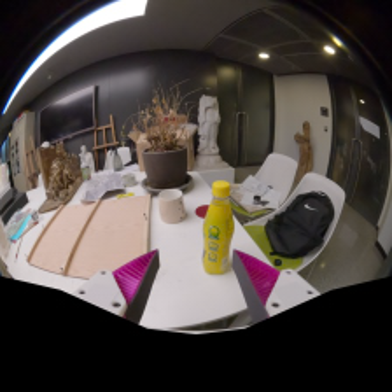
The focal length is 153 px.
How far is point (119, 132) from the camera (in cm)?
231.3
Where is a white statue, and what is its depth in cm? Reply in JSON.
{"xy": [209, 128], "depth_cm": 232.6}
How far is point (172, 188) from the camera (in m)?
0.736
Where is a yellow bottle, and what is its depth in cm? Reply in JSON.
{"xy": [217, 230], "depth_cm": 27.5}
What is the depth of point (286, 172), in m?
1.147
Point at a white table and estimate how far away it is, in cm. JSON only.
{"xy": [184, 289], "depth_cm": 30.2}
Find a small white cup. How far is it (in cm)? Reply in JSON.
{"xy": [172, 207], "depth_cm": 50.2}
